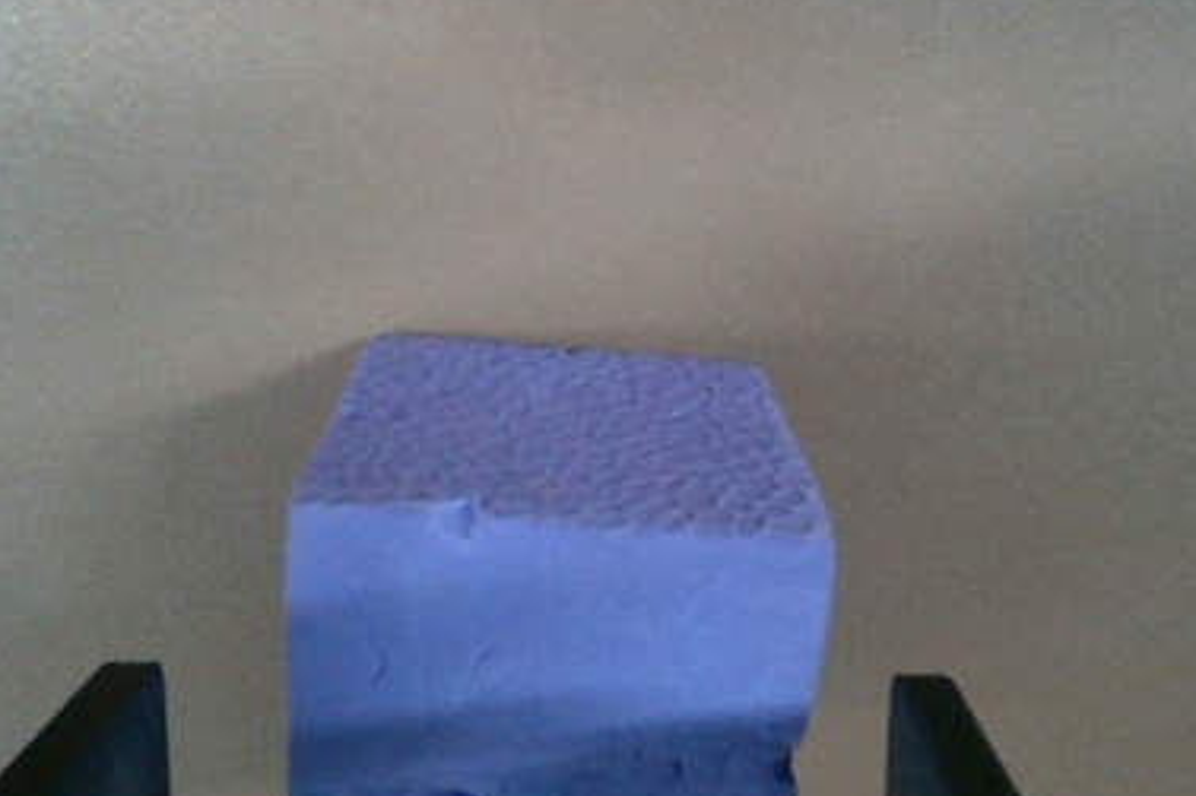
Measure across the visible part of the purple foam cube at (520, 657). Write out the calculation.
Real span ≈ 5.8 cm
Opposite edges: (287, 643), (819, 677)
Span in pixels = √((819 − 287)² + (677 − 643)²) = 533 px
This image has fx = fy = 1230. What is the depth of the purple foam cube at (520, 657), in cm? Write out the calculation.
Depth = focal length × real span ÷ span in pixels = 1230 × 5.8 ÷ 533 = 13.4 cm
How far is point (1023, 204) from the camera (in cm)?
18.2
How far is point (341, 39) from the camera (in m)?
0.174
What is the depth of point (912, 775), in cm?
13.9
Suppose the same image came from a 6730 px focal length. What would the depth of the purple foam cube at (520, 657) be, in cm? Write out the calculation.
Depth = focal length × real span ÷ span in pixels = 6730 × 5.8 ÷ 533 = 73.2 cm
